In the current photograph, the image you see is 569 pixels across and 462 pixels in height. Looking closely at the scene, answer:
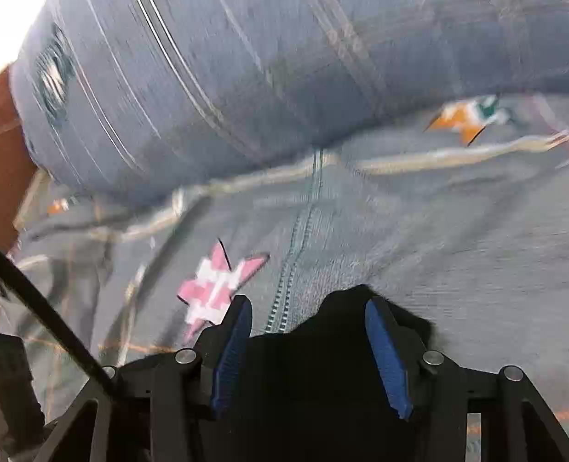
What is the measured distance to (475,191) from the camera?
0.163 m

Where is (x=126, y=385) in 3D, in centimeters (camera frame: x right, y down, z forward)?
(-4.7, 4.4, 6.4)

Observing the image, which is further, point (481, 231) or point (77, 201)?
point (77, 201)

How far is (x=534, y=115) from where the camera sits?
0.536 ft

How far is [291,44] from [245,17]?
0.056m

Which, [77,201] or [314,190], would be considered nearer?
[314,190]

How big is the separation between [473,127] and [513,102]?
6.2 centimetres

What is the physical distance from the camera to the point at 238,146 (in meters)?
0.321

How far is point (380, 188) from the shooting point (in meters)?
0.212

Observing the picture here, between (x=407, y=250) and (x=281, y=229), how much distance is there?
0.361 ft

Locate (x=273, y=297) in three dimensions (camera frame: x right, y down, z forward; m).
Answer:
(-0.008, 0.050, 0.208)

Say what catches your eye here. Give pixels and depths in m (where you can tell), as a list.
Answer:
- pants [312,372]
- black cable [36,293]
- pink star [220,284]: 0.247 m
- big blue plaid bolster [266,27]: 0.219 m

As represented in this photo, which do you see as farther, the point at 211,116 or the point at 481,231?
the point at 211,116

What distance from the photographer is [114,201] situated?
444mm

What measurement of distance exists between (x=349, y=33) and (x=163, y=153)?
27.4cm

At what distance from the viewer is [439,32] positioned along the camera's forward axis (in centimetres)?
18.0

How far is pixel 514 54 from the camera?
0.162 meters

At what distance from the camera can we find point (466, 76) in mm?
201
